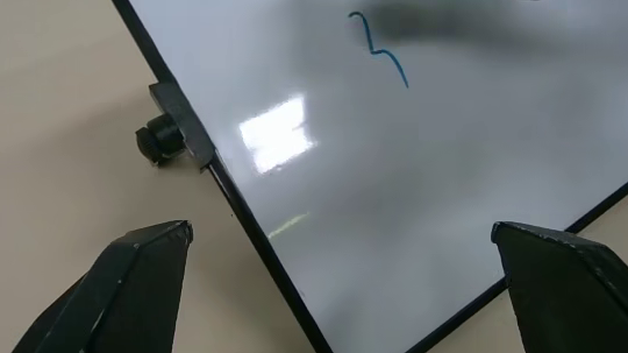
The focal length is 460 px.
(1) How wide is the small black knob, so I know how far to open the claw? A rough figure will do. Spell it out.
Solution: Fourteen millimetres
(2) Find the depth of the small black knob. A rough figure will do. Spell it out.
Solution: One hundred fifty-two millimetres
